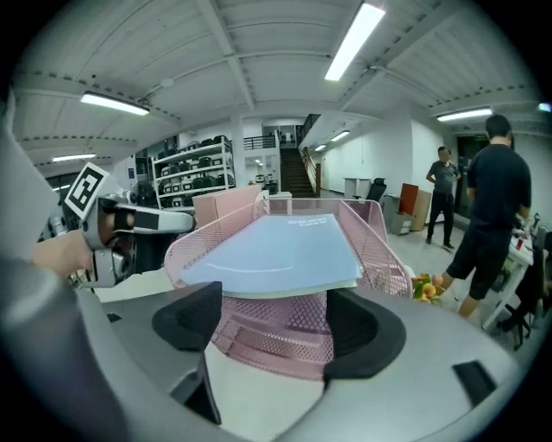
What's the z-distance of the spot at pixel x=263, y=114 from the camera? 2.47m
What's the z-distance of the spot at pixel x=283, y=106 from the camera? 2.38m
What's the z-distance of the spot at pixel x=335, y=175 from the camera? 5.08m
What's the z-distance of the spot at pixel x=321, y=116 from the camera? 3.10m
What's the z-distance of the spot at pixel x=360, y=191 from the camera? 3.40m
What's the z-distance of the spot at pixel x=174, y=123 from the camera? 2.28m
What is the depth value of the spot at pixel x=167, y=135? 2.60m
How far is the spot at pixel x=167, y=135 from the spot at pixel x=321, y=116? 4.39m
